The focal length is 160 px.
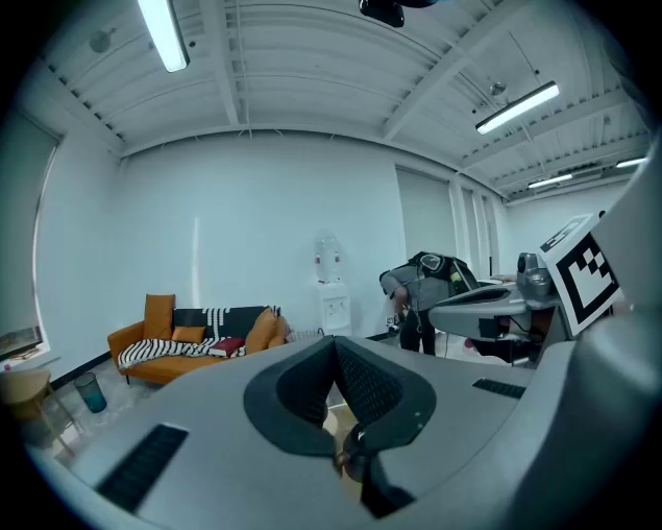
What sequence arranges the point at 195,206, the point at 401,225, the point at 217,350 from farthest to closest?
the point at 401,225 → the point at 195,206 → the point at 217,350

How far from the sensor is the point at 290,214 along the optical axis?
1673mm

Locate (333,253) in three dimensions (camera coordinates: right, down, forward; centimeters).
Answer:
(2.1, -12.0, 155.5)

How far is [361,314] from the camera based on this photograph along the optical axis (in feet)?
6.231

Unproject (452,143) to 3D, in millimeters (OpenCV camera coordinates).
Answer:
(2073, -2056, 1844)

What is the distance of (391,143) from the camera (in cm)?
187.3

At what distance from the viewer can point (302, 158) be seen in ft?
5.576

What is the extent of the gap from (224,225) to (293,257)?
837mm

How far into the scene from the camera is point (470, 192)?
9.388ft

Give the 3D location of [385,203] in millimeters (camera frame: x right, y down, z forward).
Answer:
(738, -830, 1993)

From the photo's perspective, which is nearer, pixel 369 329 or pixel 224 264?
pixel 224 264

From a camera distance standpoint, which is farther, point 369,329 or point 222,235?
point 369,329

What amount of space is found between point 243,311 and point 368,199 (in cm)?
199.3

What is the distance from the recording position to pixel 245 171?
60.19 inches

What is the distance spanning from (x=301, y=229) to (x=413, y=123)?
2179 mm

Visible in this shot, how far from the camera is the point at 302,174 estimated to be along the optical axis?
5.584ft

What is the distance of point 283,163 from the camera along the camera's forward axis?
1.639 m

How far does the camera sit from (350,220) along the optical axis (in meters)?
1.858

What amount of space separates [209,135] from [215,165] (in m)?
0.548

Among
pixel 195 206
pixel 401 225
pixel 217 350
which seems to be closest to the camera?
pixel 217 350

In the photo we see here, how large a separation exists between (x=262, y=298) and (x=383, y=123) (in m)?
2.768

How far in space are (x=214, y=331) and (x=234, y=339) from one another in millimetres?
328

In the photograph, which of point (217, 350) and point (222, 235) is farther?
point (222, 235)
